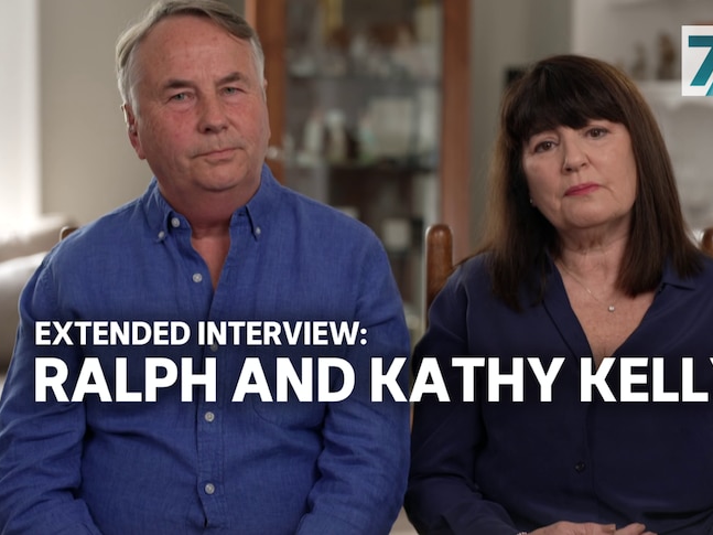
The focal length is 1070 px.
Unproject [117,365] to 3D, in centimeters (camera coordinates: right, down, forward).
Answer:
(-30, 12, 136)

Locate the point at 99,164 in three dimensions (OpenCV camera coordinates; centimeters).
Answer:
(-88, -35, 372)

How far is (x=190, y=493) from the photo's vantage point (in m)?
1.33

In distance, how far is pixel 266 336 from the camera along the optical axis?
136 centimetres

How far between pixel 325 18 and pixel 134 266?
2546 millimetres

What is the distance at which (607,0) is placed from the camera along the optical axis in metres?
3.65

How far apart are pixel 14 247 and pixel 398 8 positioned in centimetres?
157

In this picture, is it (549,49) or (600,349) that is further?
(549,49)

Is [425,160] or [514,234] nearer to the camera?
[514,234]

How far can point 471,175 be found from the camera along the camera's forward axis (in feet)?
13.4

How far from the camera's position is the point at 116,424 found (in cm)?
135

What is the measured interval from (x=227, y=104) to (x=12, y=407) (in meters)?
0.46

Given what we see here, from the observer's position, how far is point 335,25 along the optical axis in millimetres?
3796

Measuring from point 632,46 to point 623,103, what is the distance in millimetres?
2438

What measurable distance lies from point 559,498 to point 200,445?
465 mm

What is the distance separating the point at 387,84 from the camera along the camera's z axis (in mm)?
3891

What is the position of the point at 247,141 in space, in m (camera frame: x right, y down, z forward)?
(-0.13, -0.15, 1.33)

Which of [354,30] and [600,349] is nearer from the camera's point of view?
[600,349]

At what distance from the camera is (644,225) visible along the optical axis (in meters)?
1.43

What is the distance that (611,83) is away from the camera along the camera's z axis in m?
1.38

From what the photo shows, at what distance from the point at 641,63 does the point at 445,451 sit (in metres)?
2.44
